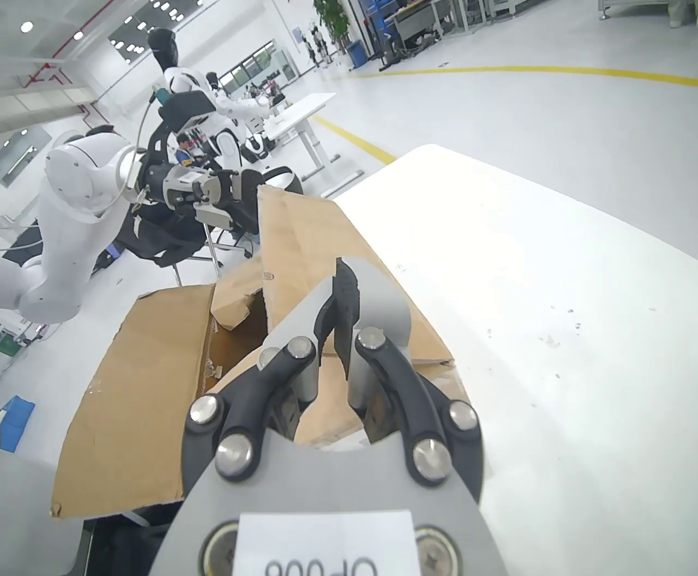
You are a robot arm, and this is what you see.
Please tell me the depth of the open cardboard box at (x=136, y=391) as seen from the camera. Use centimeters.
27.2 centimeters

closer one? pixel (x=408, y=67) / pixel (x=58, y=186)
Pixel (x=58, y=186)

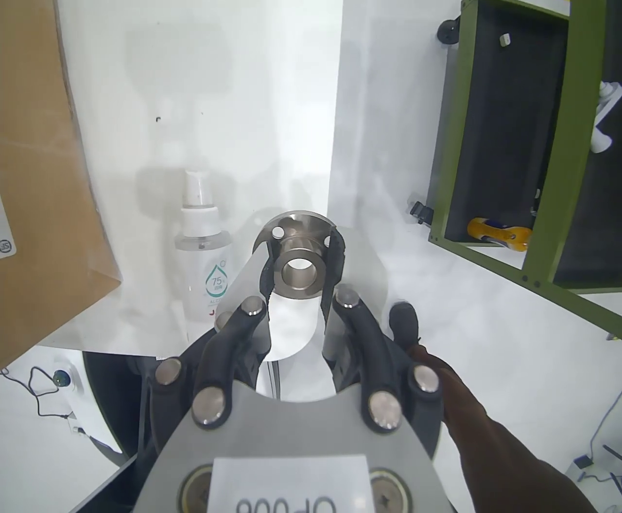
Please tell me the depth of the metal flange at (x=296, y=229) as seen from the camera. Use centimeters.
13.4 centimeters

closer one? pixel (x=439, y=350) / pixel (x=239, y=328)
Pixel (x=239, y=328)

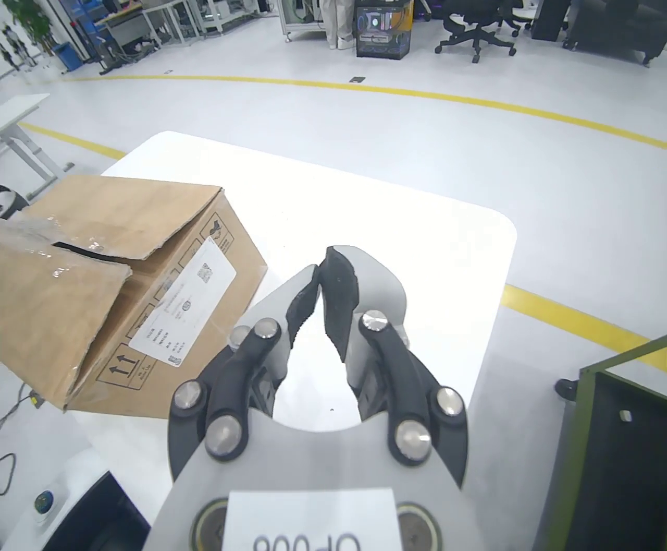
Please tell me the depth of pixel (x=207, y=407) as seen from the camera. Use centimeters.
6.7 centimeters

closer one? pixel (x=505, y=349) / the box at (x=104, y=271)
The box at (x=104, y=271)

